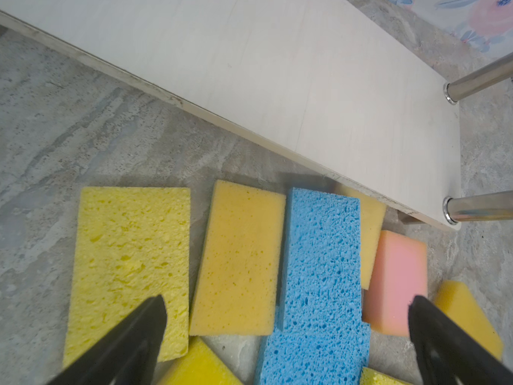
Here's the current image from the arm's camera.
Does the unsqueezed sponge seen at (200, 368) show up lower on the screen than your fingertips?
Yes
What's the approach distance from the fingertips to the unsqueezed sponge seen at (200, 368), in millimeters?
46 mm
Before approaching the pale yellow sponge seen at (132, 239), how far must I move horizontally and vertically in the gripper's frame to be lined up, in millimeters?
Left 115 mm, down 46 mm
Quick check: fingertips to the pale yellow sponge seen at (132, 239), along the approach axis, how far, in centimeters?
8.8 cm
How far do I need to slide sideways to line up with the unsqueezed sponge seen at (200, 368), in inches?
Left 2.5 in
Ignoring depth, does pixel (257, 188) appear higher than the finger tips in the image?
Yes
